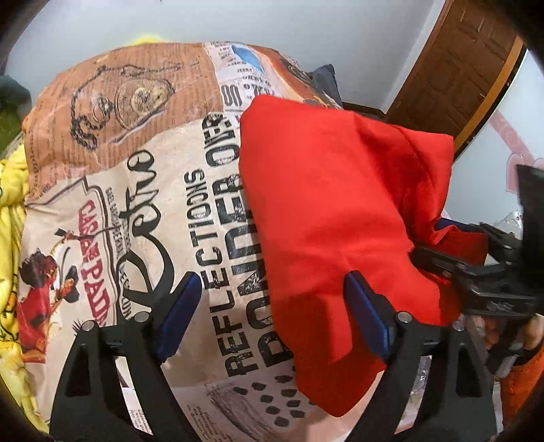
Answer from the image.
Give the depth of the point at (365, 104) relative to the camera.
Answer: 1.703 m
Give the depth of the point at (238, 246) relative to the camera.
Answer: 0.173 m
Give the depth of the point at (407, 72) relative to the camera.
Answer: 1.302 m
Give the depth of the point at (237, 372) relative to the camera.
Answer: 0.119 m
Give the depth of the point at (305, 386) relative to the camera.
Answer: 0.110 m
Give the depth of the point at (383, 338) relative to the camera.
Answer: 0.061 m
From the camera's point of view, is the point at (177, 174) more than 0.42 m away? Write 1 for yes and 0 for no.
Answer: 0
